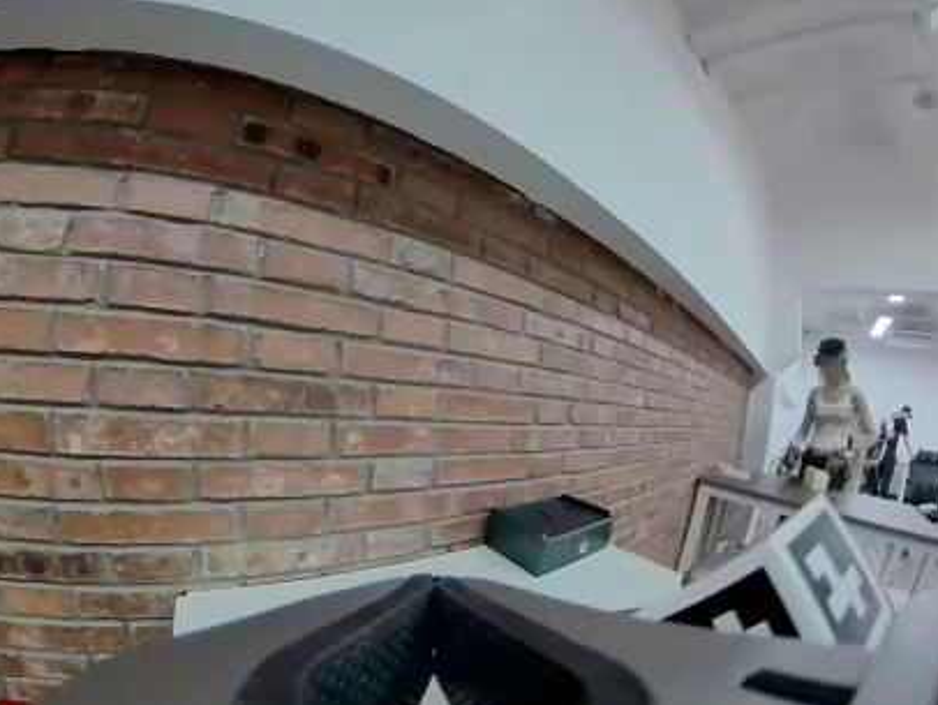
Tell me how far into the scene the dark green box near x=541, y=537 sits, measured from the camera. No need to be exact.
It's roughly 57cm from the lens.
